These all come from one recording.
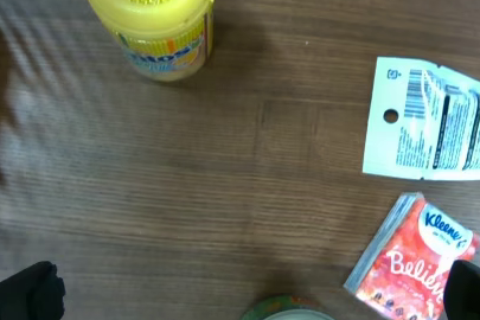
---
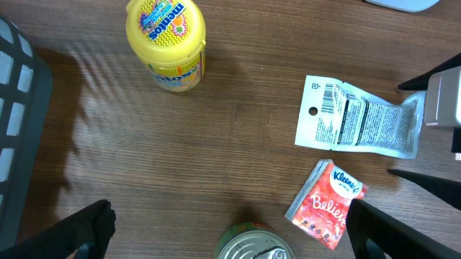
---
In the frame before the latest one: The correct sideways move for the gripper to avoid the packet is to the left.
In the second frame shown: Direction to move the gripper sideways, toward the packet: right.
